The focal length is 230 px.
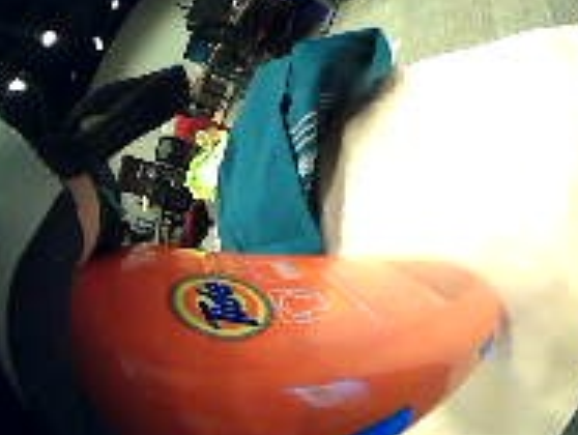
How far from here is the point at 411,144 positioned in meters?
0.140

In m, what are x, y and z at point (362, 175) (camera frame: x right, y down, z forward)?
(0.058, -0.033, 0.182)

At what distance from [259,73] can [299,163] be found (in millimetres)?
147

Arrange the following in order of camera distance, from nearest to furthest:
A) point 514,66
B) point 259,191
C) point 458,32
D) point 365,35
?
point 514,66, point 365,35, point 259,191, point 458,32

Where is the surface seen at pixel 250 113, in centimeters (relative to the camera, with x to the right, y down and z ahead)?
(-5.0, -11.6, 26.2)

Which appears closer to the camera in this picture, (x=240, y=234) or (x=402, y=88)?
(x=402, y=88)

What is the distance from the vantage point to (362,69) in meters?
0.158

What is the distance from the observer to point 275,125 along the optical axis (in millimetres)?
201

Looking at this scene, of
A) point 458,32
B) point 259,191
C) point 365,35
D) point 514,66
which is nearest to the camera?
point 514,66

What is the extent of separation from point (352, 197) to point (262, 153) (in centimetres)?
10.1

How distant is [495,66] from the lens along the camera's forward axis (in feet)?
0.273

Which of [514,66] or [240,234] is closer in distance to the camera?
[514,66]

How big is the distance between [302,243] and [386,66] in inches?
6.30

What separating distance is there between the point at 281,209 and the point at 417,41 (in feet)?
3.521

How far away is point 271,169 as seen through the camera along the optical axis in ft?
0.692

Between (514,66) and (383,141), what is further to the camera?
(383,141)

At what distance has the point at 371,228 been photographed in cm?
16.9

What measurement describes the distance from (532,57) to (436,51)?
3.049 ft

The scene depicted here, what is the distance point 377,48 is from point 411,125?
0.257ft

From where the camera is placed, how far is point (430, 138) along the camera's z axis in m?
0.126

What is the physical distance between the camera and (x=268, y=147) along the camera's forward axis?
8.53 inches

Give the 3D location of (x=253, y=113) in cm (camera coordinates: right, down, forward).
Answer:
(-4.6, -11.4, 25.6)

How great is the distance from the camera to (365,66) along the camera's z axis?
0.158 m
